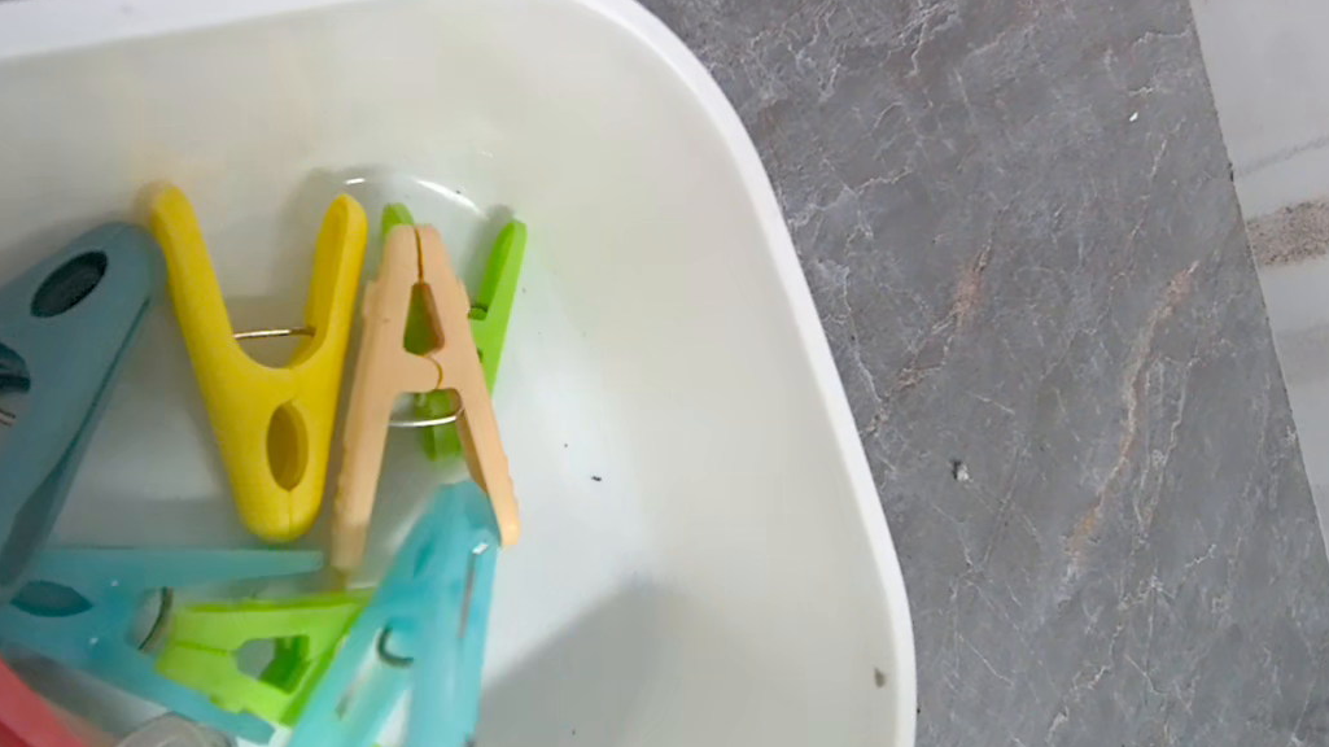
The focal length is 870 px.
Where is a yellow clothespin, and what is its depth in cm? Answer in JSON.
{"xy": [267, 405], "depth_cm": 14.6}
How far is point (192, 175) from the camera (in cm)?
14.4
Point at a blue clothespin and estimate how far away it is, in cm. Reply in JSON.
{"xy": [414, 647], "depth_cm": 14.2}
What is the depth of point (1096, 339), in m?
0.342
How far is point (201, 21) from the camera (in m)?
0.101
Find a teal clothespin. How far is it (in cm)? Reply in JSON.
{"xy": [69, 615], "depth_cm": 12.6}
